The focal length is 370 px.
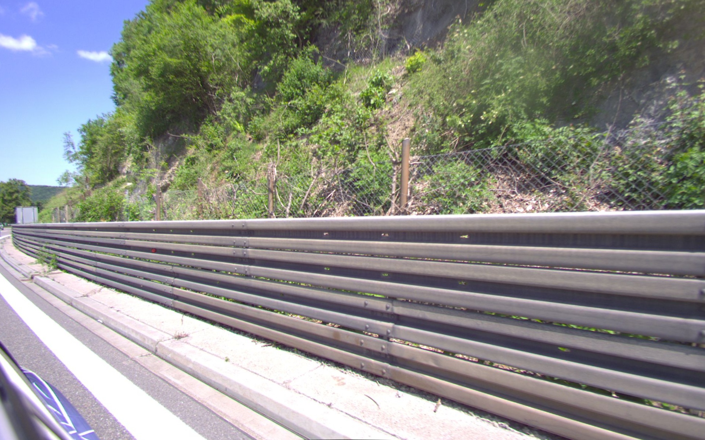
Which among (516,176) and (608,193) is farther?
(516,176)

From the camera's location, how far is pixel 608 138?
198 inches

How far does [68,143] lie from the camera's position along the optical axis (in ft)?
149

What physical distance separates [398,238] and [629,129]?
4583 mm

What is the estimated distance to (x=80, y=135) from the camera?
43728 mm

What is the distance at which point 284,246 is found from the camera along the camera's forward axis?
11.8ft

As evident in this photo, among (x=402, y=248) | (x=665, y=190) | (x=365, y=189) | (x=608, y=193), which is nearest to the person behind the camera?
(x=402, y=248)

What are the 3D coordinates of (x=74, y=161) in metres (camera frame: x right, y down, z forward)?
(-34.98, -7.19, 46.97)

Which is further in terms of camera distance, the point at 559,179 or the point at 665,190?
the point at 559,179

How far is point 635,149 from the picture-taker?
15.2ft

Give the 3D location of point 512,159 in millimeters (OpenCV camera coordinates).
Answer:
(2721, -943, 6012)

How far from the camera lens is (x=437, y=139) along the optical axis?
18.8ft

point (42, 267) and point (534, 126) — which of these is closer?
point (534, 126)

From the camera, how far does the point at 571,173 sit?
523 centimetres

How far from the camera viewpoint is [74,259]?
938 centimetres

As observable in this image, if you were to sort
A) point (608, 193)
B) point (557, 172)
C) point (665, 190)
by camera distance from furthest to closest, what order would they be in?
point (557, 172)
point (608, 193)
point (665, 190)

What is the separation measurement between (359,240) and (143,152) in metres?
26.9

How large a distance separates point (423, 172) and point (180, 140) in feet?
73.0

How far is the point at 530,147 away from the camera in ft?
18.9

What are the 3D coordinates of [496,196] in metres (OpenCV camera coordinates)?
(2.22, -0.32, 5.45)

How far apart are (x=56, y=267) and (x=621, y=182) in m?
14.1

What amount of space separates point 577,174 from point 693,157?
1.14m

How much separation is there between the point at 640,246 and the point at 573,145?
12.9 ft
